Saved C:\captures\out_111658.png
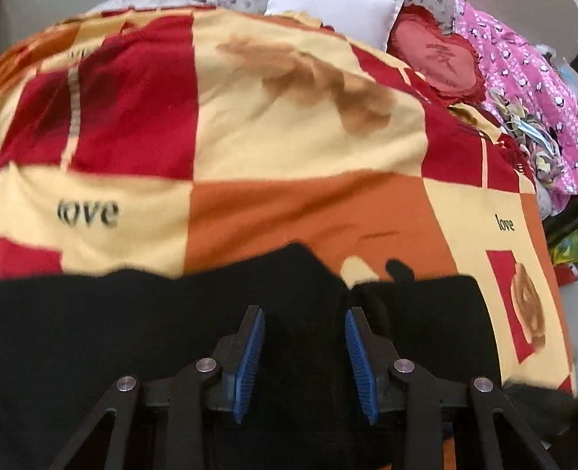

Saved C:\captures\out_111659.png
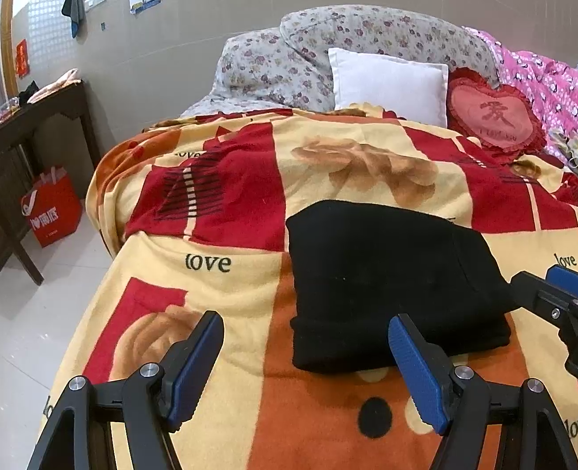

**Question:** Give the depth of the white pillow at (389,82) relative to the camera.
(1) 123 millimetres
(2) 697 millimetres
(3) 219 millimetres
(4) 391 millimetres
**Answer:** 2

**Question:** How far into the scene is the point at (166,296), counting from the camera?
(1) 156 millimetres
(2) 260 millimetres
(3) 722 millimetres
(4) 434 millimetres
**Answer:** 2

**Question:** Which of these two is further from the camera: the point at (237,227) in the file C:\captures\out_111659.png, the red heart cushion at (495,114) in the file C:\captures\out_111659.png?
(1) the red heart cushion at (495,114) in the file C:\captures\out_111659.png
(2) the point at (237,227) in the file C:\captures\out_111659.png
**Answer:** 1

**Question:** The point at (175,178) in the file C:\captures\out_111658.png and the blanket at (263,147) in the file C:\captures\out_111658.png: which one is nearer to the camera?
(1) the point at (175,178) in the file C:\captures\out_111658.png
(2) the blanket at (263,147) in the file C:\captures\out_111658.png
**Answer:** 1

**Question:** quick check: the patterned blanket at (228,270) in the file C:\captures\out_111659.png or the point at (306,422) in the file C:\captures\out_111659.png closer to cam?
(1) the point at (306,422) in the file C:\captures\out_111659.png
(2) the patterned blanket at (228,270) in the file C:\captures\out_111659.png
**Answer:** 1

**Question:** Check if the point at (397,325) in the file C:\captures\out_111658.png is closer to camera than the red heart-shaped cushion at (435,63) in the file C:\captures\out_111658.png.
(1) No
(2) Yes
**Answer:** 2

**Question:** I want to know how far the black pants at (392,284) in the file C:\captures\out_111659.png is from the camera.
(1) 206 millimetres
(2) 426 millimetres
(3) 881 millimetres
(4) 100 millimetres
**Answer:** 1

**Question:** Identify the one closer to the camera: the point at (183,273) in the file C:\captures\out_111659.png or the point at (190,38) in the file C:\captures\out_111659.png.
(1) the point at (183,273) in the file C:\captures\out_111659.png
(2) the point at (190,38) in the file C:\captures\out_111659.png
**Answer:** 1

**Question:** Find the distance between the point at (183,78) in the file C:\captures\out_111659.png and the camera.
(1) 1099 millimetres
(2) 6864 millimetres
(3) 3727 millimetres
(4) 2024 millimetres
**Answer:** 1

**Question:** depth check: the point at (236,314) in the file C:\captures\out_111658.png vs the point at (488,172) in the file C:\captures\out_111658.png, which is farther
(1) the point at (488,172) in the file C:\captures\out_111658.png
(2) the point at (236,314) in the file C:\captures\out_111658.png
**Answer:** 1

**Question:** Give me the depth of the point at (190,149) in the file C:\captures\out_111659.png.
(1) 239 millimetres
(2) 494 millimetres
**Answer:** 2

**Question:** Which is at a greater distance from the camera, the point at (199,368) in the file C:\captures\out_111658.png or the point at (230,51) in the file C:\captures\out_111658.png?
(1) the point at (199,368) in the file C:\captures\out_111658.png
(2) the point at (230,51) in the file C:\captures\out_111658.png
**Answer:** 2

